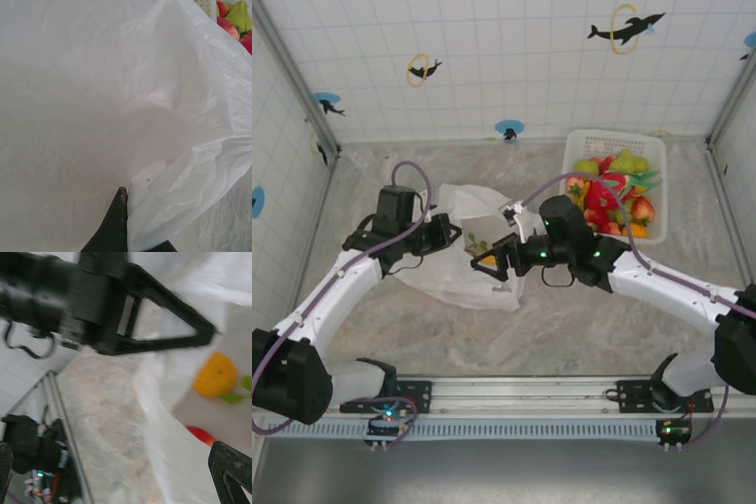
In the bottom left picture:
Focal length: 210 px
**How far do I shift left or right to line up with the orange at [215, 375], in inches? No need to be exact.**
Right: 6 in.

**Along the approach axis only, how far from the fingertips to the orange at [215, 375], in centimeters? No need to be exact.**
19 cm.

